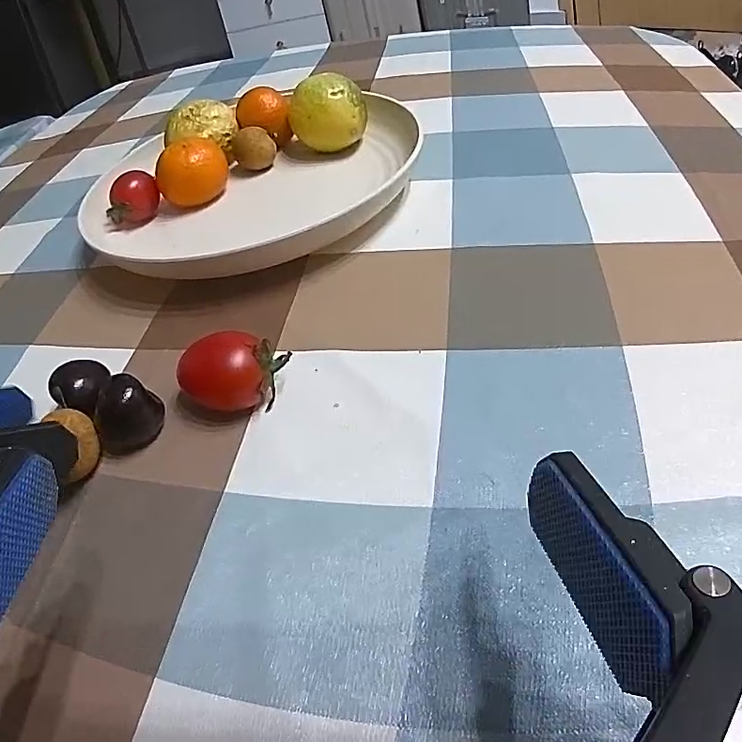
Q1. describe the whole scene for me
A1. A table with a checkered cloth holds an off-white oval plate of fruit, including orange citrus, yellow-green round fruits, a small brown one and a red tomato. In front of the plate, another red tomato sits on the cloth near two dark, shiny round fruits and a small brown one. Black and blue gripper fingers show at the left and right edges, and cabinets are visible in the background.

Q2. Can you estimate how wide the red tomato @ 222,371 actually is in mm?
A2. around 36 millimeters

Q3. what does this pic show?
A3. A gripper's view of a checkered tabletop with a plate of mixed fruit and a few more pieces lying on the cloth.

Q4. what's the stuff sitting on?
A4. a table with a blue, brown and white checkered tablecloth

